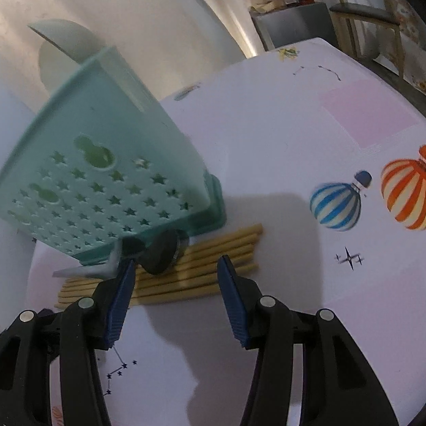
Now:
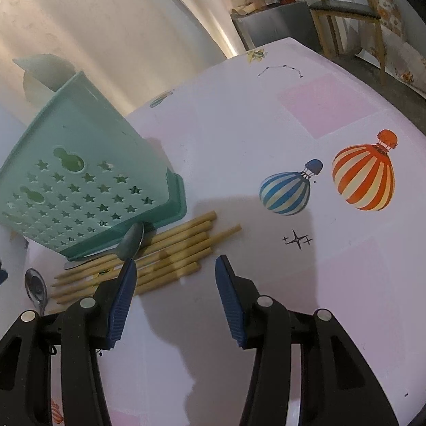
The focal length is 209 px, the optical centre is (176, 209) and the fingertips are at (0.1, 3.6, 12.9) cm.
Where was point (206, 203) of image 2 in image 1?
[248, 212]
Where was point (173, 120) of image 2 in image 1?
[204, 115]
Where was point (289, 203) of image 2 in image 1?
[340, 218]
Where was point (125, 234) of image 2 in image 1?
[153, 242]
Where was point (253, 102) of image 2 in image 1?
[292, 103]
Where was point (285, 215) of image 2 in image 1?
[337, 231]
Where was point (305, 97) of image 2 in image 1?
[346, 102]
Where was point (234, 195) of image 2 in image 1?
[281, 204]
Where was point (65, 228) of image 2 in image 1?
[82, 232]
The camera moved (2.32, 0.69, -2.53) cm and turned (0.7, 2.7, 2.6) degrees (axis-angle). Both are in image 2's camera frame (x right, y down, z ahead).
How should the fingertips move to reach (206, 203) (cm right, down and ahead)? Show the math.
Same point in image 1: (248, 212)
Lens distortion: too large to triangulate
Depth: about 18.5 cm
Right of the camera = (x - centre x) * depth / focal length = (206 - 176) * 18.5 / 209 = 2.7 cm
Down from the camera = (y - centre y) * depth / focal length = (203 - 209) * 18.5 / 209 = -0.5 cm
Offset = (right, down, depth) - fingertips = (2.7, -0.5, 18.5) - (0.1, 3.6, 12.9) = (2.6, -4.1, 5.6) cm
Would closing now pinch that exact spot? no
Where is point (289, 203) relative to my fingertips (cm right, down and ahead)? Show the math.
Same point in image 1: (340, 218)
Lens distortion: too large to triangulate
Depth: about 14.2 cm
Right of the camera: about 8.6 cm
Down from the camera: about -0.4 cm
Offset = (right, down, depth) - fingertips = (8.6, -0.4, 14.2) - (0.1, 3.6, 12.9) = (8.5, -4.0, 1.3) cm
Would closing now pinch that exact spot? no
